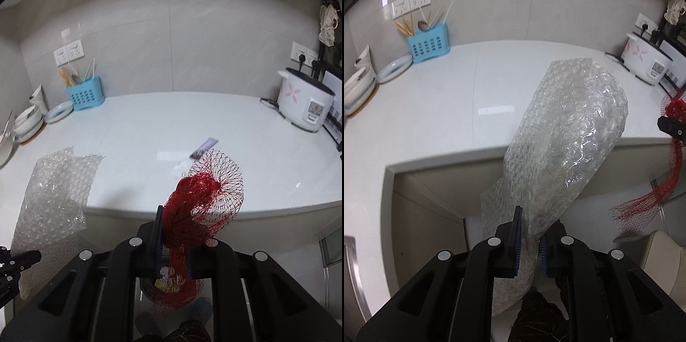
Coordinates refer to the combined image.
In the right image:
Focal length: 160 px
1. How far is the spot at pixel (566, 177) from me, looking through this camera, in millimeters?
84 mm.
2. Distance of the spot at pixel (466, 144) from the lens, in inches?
11.4 in.
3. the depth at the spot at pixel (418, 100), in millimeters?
348 mm.
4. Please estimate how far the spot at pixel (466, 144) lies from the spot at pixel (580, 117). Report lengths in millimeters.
244 mm.
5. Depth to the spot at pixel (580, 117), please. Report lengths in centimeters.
8.3 cm.
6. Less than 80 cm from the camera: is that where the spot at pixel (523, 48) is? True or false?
True.
